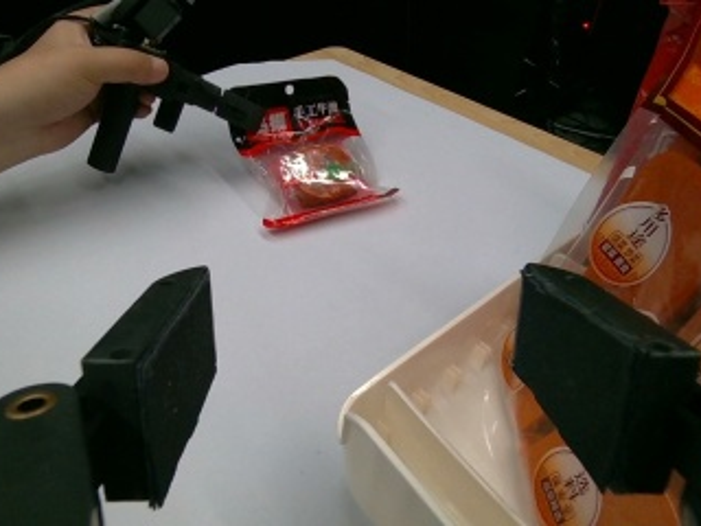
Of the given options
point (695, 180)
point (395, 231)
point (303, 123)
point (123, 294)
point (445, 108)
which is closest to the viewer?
point (695, 180)

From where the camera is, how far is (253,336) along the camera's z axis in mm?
298

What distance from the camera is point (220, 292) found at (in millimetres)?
326

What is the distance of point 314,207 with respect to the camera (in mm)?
380

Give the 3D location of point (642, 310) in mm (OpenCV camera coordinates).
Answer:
(110, 18, 184)

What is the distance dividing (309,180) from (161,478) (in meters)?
0.34

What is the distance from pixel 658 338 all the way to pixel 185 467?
0.23m

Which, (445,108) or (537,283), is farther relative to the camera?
(445,108)

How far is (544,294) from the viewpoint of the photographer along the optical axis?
9.1 cm

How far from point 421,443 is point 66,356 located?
22.0 cm

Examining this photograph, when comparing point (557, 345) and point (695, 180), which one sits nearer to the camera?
point (557, 345)

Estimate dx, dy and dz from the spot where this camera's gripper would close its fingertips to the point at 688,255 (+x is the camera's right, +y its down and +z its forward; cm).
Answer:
(11.6, -0.9, 6.1)

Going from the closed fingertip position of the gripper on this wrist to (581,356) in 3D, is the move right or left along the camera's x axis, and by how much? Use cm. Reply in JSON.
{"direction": "right", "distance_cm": 3.5}

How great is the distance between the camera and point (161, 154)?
45.6 centimetres

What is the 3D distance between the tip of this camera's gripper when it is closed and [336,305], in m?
0.21

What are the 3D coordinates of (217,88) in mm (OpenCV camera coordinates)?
(-108, -142, 381)

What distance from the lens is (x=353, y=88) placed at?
1.870 feet

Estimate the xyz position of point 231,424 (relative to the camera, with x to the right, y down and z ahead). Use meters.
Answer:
(-0.065, 0.088, 0.256)

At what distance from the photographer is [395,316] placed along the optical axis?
314 millimetres

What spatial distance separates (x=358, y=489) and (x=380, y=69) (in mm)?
577

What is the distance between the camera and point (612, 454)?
0.07 meters

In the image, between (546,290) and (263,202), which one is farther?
(263,202)

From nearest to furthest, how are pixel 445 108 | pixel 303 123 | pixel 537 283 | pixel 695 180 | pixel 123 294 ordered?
pixel 537 283 < pixel 695 180 < pixel 123 294 < pixel 303 123 < pixel 445 108

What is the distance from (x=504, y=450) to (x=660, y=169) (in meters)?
0.15

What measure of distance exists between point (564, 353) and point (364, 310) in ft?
0.77

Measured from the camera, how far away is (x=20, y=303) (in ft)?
1.03

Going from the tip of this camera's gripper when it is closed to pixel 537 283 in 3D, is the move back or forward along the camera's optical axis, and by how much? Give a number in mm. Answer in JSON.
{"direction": "back", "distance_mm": 18}
